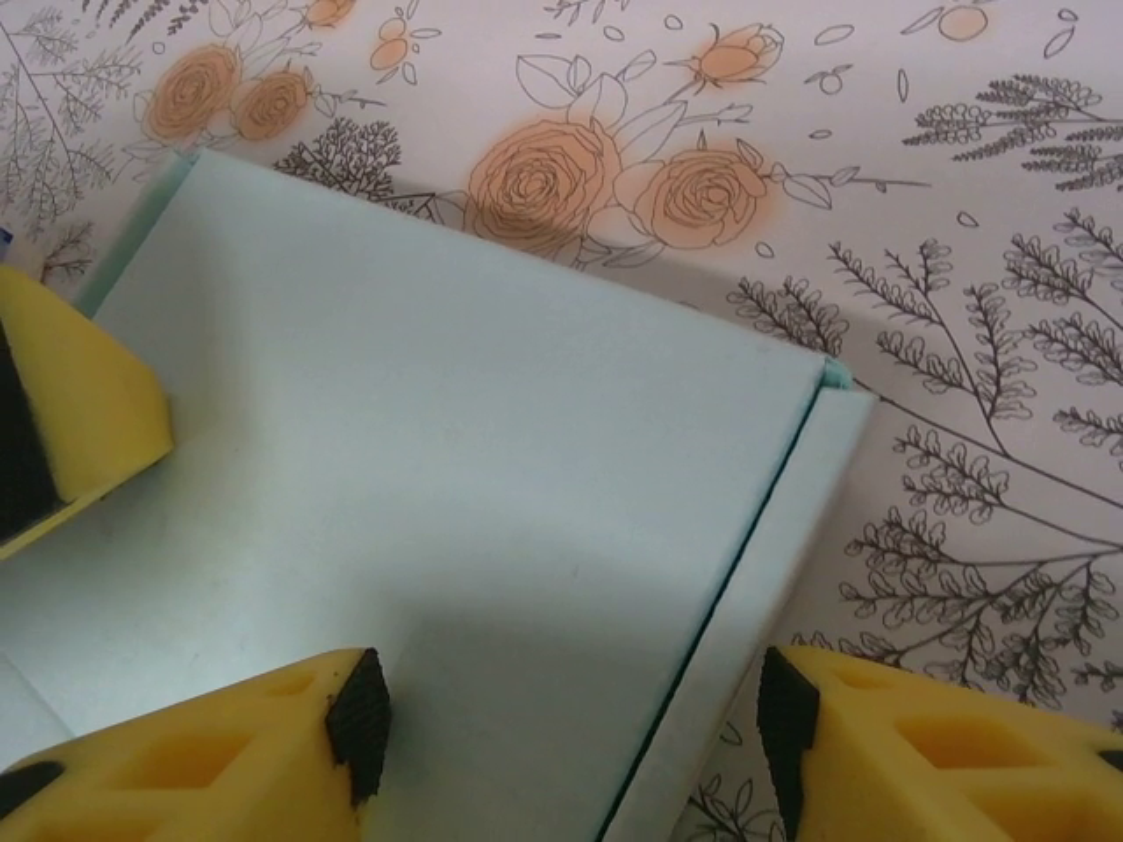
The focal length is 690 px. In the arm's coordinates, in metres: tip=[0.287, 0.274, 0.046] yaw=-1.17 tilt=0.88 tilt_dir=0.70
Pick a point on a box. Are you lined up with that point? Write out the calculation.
Box: pixel (437, 474)
Going straight down, the gripper lands at: (575, 681)
Error right in the image ~ -0.020 m
Error up in the image ~ 0.030 m
Image right, in the arm's axes = (cos(yaw), sin(yaw)) = (cos(-1.17), sin(-1.17)) = (0.390, -0.921)
Image up, in the arm's axes = (-sin(yaw), cos(yaw)) = (0.921, 0.390)
Move = error right * image right + error up * image up = -0.020 * (0.390, -0.921) + 0.030 * (0.921, 0.390) = (0.020, 0.030) m
New position = tip + move = (0.287, 0.274) + (0.020, 0.030) = (0.307, 0.304) m
Distance to move = sqrt(0.020**2 + 0.030**2) = 0.036 m
Lined up (within 0.02 m)? 0.036 >= 0.02, so no
